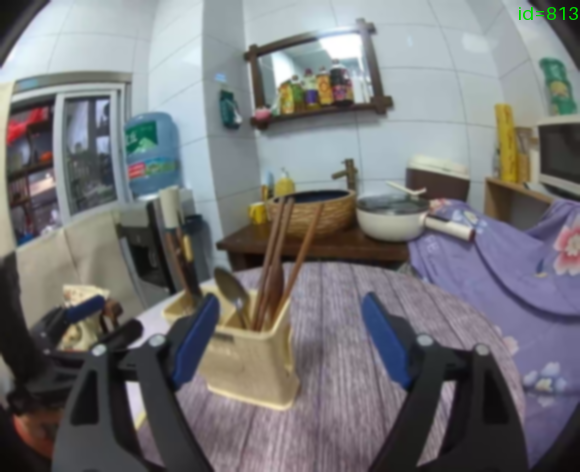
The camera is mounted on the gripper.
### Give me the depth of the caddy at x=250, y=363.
About 20.0 cm

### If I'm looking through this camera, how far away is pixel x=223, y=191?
About 102.0 cm

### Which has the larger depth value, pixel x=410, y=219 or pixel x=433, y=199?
Pixel x=433, y=199

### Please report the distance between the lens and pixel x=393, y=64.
About 79.1 cm

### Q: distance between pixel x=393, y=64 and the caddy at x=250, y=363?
About 128.4 cm

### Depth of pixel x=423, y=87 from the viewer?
About 77.4 cm

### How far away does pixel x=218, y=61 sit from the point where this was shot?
About 86.2 cm

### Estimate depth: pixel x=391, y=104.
About 85.3 cm

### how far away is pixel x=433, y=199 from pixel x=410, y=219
About 23.0 cm

